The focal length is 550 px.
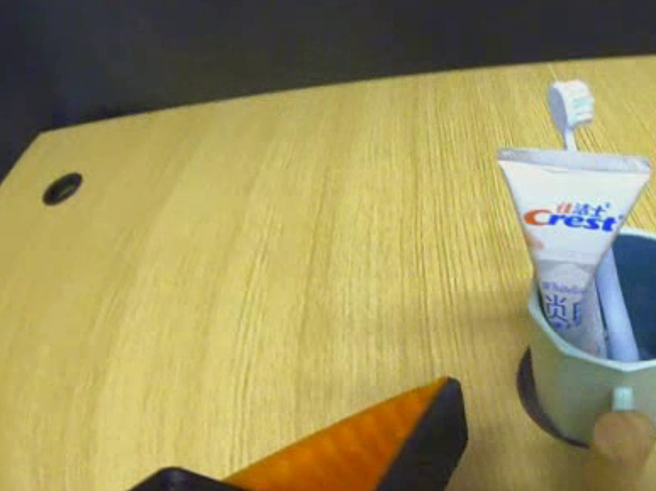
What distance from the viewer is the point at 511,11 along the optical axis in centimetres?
41.5

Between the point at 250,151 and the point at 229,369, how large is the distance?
9.44 inches

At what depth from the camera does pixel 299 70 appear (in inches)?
19.57

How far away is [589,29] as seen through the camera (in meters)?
0.414

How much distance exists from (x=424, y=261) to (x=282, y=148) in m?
0.201

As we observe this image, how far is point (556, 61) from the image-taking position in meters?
0.449

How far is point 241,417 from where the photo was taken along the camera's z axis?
0.319 metres

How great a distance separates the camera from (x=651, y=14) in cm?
38.5

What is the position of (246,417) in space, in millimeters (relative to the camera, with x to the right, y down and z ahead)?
(-59, 115, 318)

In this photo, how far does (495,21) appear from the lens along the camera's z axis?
42.6cm

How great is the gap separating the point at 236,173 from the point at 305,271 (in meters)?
0.149

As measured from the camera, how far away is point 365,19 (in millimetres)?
442

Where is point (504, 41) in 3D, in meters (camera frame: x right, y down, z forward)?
(0.150, -0.211, 0.440)

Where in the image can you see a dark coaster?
[528, 390]

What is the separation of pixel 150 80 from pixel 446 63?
1.016 ft

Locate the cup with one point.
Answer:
[629, 351]
